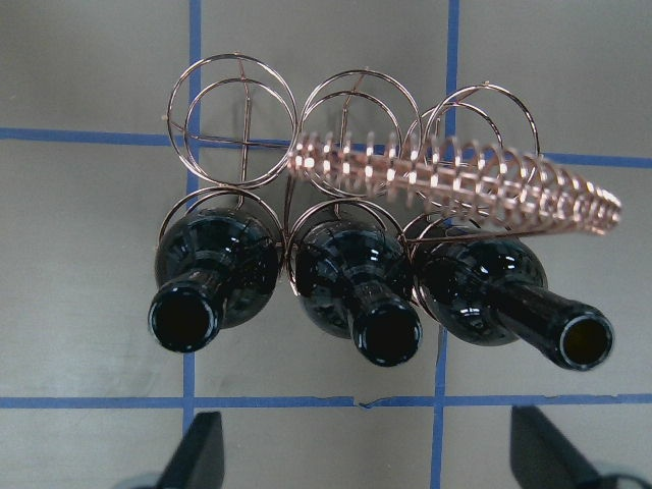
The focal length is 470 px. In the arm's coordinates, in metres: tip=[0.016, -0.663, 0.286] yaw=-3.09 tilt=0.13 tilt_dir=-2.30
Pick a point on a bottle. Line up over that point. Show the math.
Bottle: pixel (216, 287)
Spot straight below the gripper: (315, 307)
Offset right in the image: about -0.054 m
Offset up in the image: about 0.043 m
Image right, in the arm's axes = (cos(yaw), sin(yaw)) = (cos(-3.09), sin(-3.09)) = (-0.999, -0.052)
Image up, in the arm's axes = (-sin(yaw), cos(yaw)) = (0.052, -0.999)
Move = offset right * image right + offset up * image up = -0.054 * (-0.999, -0.052) + 0.043 * (0.052, -0.999) = (0.056, -0.040) m
New position = tip + move = (0.016, -0.663) + (0.056, -0.040) = (0.072, -0.703) m
Length of the move = sqrt(0.056^2 + (-0.040)^2) = 0.069 m
Lined up before the move (within 0.02 m)? 0.069 >= 0.02, so no
